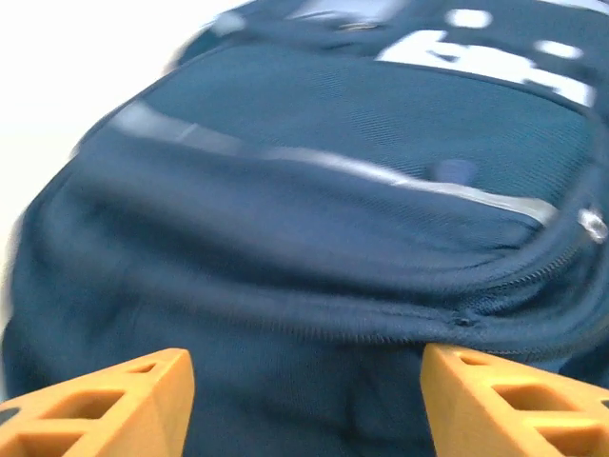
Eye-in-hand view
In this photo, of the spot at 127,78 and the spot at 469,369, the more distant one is the spot at 127,78.
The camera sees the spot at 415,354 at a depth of 10.4 centimeters.
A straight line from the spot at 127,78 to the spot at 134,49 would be 4.8 centimeters long.
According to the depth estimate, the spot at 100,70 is 38.6 centimeters from the camera.
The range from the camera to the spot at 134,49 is 40.3 centimeters.
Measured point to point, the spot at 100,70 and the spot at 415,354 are 42.2 centimeters apart.
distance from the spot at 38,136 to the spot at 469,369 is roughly 39.7 centimeters
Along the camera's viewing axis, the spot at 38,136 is 33.8 centimeters out.
